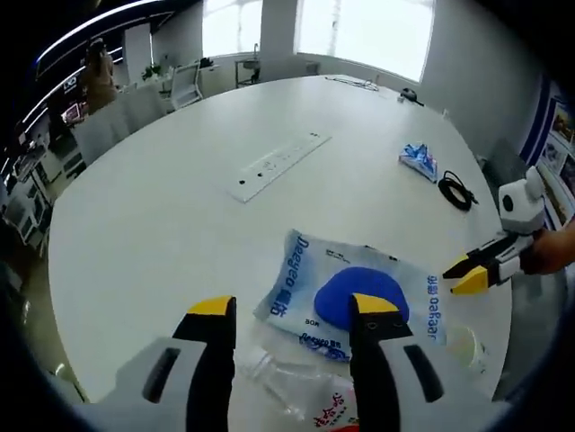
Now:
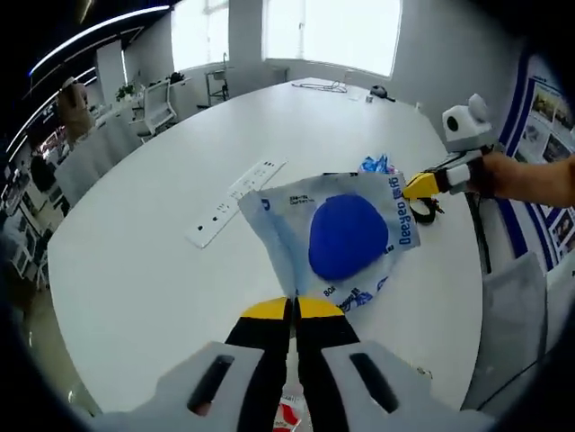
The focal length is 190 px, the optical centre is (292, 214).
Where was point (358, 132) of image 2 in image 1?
[395, 125]
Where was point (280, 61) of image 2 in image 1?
[312, 56]
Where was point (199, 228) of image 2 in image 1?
[241, 182]
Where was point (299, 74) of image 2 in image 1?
[330, 70]
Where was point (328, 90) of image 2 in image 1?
[360, 86]
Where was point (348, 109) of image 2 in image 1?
[382, 104]
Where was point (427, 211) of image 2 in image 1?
[463, 199]
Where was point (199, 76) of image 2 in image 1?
[228, 64]
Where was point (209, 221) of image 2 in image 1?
[253, 177]
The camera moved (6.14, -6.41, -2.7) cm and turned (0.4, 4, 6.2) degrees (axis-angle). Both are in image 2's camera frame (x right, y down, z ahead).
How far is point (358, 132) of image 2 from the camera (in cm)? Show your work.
Match in image 1: (395, 125)
Lens distortion: too large to triangulate
Depth ≈ 63.5 cm
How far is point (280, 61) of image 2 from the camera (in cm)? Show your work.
Match in image 1: (312, 56)
Lens distortion: too large to triangulate
Depth ≈ 197.5 cm
